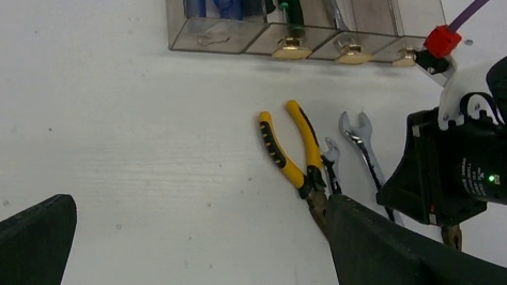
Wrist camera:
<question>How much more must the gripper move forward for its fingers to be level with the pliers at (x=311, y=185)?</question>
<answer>0.160 metres</answer>
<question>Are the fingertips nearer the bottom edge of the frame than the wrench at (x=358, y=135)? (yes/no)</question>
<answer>yes</answer>
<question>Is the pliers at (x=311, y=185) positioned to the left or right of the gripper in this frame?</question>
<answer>right</answer>
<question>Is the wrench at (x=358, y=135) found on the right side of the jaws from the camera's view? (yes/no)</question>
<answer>yes</answer>
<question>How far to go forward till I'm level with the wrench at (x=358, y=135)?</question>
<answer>0.232 metres</answer>
